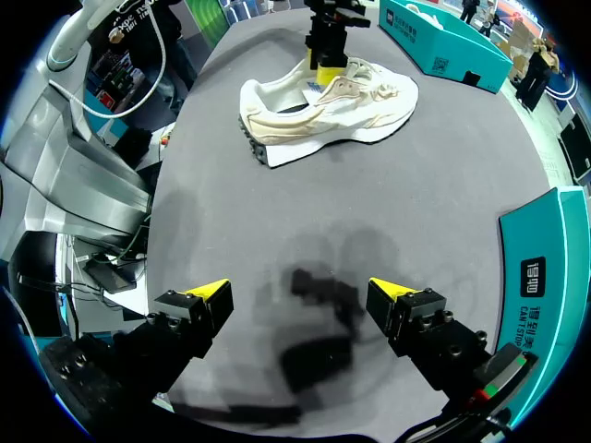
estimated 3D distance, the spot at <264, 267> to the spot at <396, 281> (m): 0.169
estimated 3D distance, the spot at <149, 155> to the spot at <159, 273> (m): 0.715
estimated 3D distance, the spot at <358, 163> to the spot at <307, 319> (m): 0.220
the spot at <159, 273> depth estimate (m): 0.263
